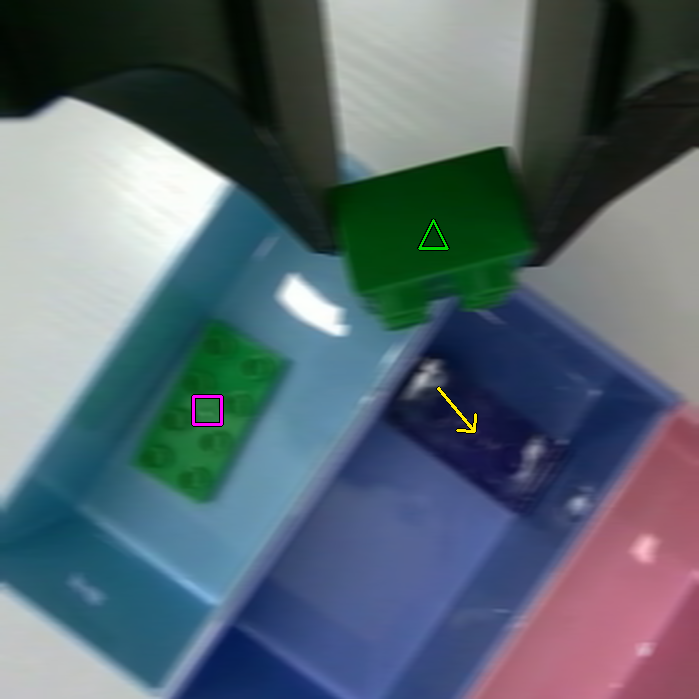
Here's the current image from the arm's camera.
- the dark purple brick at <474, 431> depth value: 0.281 m.
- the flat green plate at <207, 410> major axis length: 0.064 m.
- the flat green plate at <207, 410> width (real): 0.032 m.
